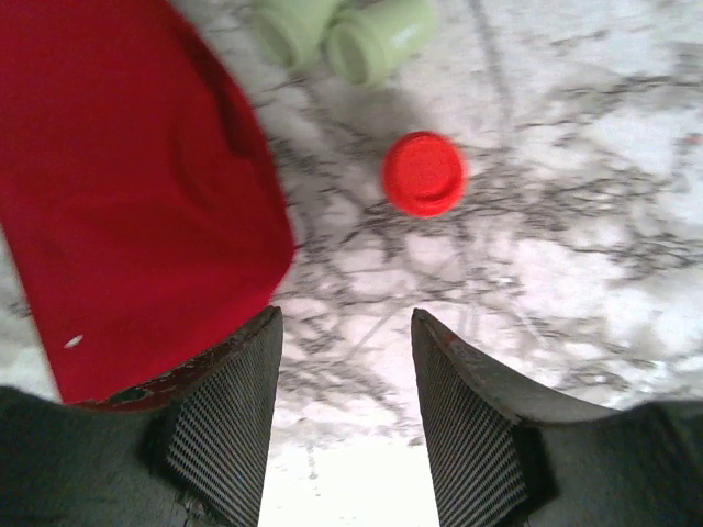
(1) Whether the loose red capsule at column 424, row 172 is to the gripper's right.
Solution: Yes.
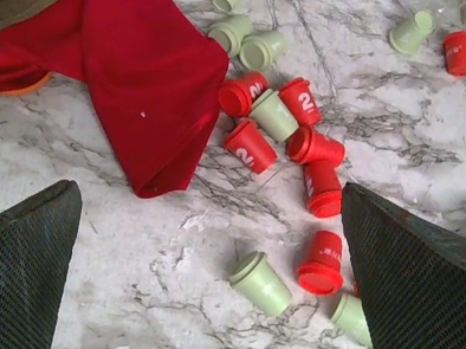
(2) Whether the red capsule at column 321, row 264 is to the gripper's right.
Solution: Yes.
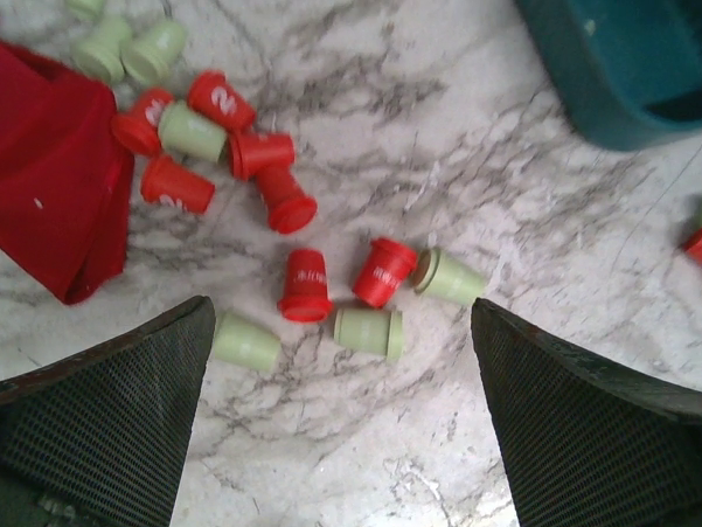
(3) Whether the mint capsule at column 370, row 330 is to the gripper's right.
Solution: Yes.
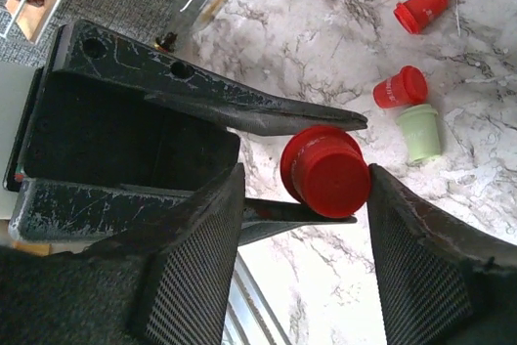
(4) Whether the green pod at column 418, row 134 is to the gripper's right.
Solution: Yes.
